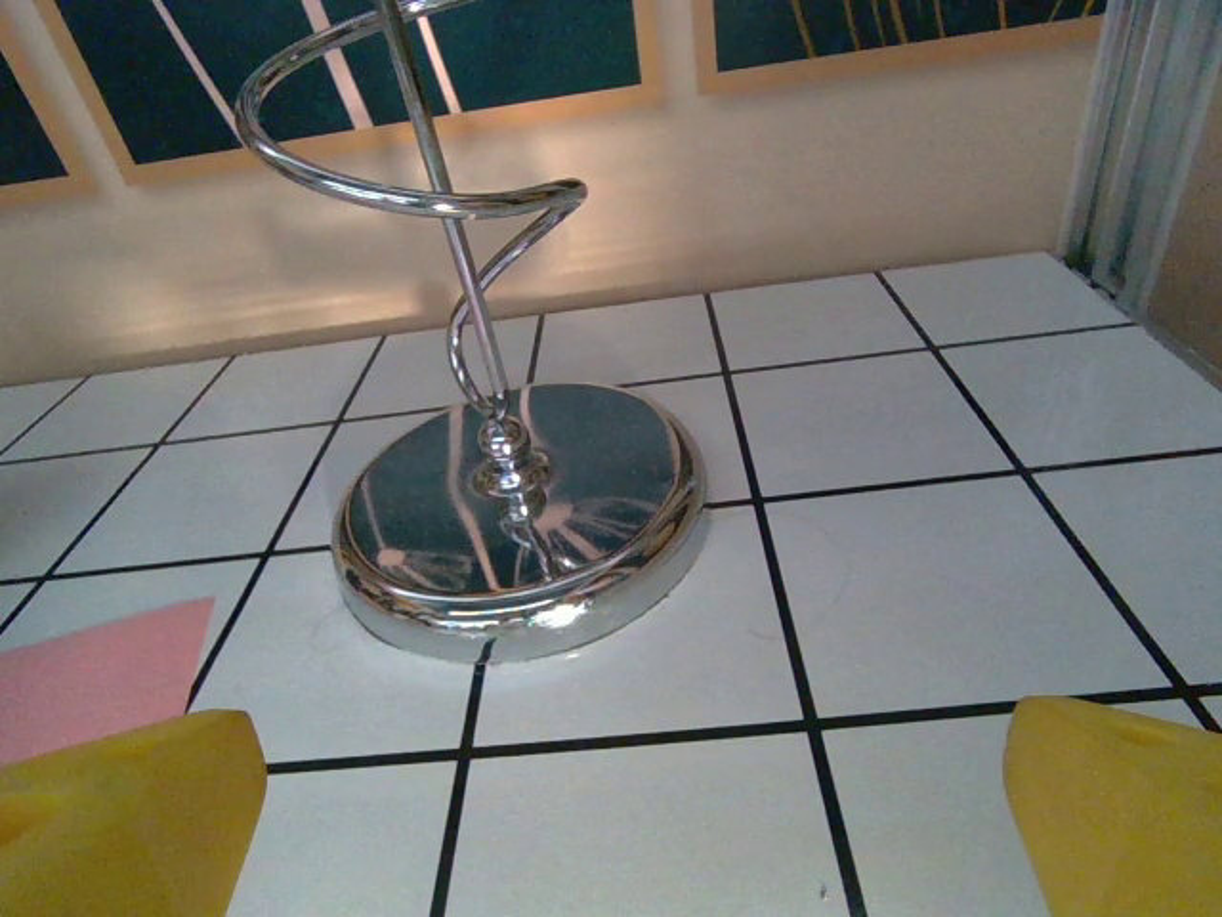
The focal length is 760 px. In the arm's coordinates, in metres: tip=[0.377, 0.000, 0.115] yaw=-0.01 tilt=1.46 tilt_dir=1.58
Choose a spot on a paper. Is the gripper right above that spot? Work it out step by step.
Paper: pixel (96, 669)
Spot straight below the gripper: below the picture
Error right in the picture ≈ -0.204 m
Error up in the picture ≈ 0.126 m
Picture right, in the arm's axes = (cos(yaw), sin(yaw)) = (cos(-0.01), sin(-0.01)) = (1.000, -0.010)
Picture up, in the arm's axes = (-sin(yaw), cos(yaw)) = (0.010, 1.000)
Move = error right × picture right + error up × picture up = -0.204 × (1.000, -0.010) + 0.126 × (0.010, 1.000) = (-0.203, 0.128) m
Goal = tip + move = (0.377, 0.000) + (-0.203, 0.128) = (0.174, 0.128) m
Distance to move = √((-0.203)² + 0.128²) = 0.240 m
Lined up (within 0.02 m)? 0.240 ≥ 0.02, so no
